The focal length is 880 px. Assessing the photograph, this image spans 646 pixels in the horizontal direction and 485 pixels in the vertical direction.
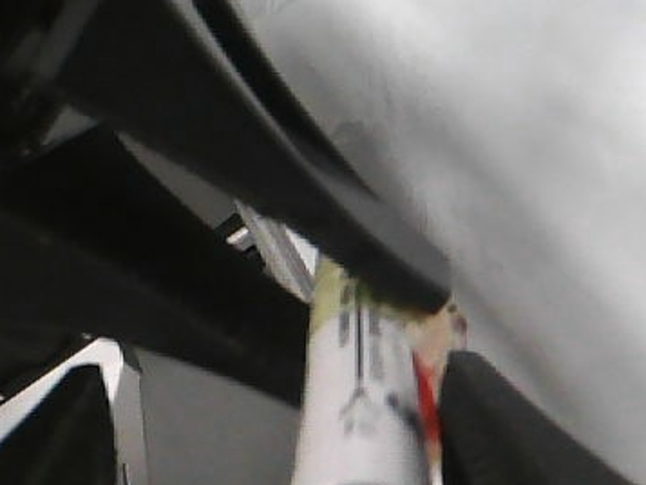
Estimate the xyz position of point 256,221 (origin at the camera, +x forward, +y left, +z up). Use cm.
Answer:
(40.3, 3.1, 0.9)

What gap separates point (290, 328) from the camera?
0.475ft

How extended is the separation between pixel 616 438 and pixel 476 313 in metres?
0.06

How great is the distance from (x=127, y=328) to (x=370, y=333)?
4.0 cm

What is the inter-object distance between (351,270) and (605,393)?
0.13 metres

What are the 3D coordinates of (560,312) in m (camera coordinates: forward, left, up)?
(0.253, -0.066, -0.019)

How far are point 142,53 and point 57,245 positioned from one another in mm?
32

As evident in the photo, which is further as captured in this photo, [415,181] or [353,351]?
[415,181]

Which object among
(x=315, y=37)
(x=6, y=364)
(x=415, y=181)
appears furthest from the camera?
(x=6, y=364)

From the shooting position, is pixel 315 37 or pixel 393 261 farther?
pixel 315 37

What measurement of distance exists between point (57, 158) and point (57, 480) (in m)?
0.06

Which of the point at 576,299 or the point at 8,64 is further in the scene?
the point at 576,299

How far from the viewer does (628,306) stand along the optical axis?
0.762ft

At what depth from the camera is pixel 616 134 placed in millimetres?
231

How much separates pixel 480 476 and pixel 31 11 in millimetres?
84

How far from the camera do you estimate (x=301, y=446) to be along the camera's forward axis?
0.11 m

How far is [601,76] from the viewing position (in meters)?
0.23

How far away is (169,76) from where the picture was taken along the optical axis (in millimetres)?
122

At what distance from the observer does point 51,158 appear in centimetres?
13.5

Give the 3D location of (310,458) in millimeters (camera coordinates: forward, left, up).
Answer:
(101, 1, -24)

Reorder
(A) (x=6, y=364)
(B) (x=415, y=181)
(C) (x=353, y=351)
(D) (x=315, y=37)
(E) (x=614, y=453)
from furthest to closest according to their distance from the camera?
(A) (x=6, y=364)
(D) (x=315, y=37)
(B) (x=415, y=181)
(E) (x=614, y=453)
(C) (x=353, y=351)

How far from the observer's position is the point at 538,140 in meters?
0.25

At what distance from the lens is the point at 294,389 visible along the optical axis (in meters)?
0.14
